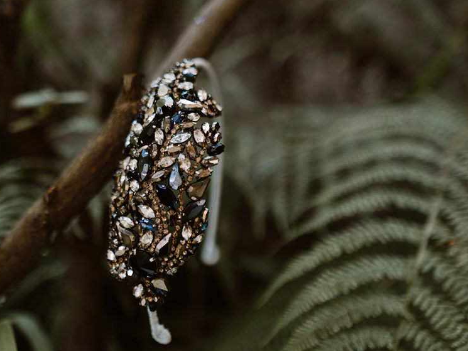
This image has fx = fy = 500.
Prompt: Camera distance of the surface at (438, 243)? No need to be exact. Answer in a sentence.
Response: The camera is 0.27m from the surface at (438, 243).

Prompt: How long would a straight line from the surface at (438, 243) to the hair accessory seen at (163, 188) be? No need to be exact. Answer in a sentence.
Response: I'd say 0.16m.

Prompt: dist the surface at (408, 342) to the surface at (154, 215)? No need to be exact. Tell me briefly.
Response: Looks like 0.14m.

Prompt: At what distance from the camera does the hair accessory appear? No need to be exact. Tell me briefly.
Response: 0.24m, roughly.

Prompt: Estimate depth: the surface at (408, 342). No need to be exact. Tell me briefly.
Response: Estimated at 0.24m.

